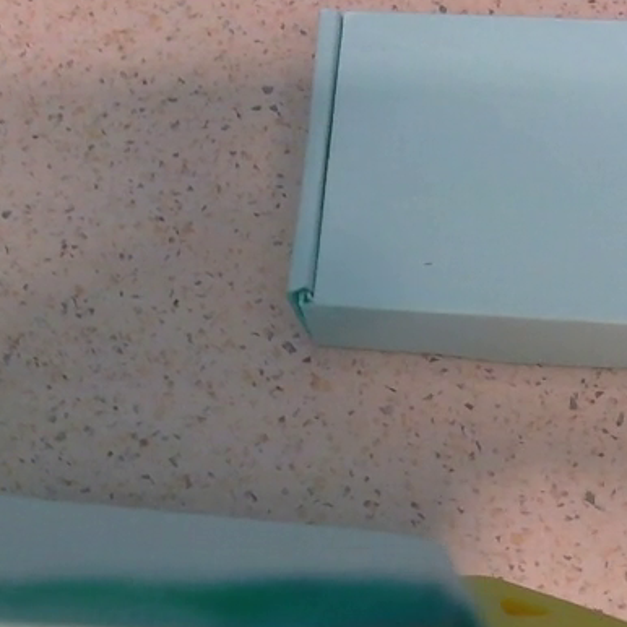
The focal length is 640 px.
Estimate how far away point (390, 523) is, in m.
0.206
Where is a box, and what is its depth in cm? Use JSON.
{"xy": [535, 190], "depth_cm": 18.7}
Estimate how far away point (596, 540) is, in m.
0.202
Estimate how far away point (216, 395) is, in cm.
21.8
